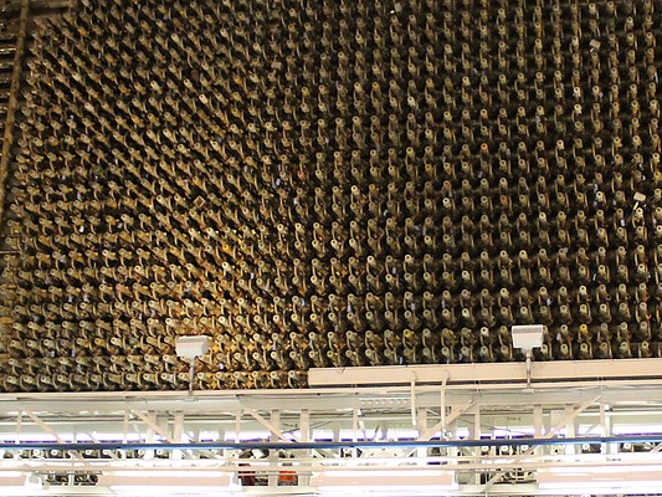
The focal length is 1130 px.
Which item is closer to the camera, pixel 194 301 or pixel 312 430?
pixel 312 430

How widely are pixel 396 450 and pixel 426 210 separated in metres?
3.15

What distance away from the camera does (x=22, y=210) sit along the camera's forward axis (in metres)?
14.2

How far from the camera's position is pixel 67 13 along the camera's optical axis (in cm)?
1497

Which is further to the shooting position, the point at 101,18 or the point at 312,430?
the point at 101,18

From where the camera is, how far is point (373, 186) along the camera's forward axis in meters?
12.7

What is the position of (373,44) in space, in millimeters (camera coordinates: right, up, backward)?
(507, 2415, -13395)

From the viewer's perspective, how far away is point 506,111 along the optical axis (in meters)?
12.6

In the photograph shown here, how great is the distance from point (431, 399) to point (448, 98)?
5204 mm

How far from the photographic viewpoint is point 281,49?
13.7 m

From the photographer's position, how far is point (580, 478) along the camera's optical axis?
847 centimetres

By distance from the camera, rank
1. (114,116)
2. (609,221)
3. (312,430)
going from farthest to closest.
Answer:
1. (114,116)
2. (609,221)
3. (312,430)

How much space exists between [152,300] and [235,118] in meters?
2.37

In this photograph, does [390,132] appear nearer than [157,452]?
No

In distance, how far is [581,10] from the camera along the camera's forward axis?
502 inches

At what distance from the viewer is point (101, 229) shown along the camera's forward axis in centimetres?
1374

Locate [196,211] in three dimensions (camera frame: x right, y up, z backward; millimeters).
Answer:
(-1550, 424, -13340)

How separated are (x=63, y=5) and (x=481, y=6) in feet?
18.7

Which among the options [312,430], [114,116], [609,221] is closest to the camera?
[312,430]

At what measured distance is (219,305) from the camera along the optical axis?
12.9 metres

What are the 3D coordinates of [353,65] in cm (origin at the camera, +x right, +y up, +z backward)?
(27, 216, -1337)

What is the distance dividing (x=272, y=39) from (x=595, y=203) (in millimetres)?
4448

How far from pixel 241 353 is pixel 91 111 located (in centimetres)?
381
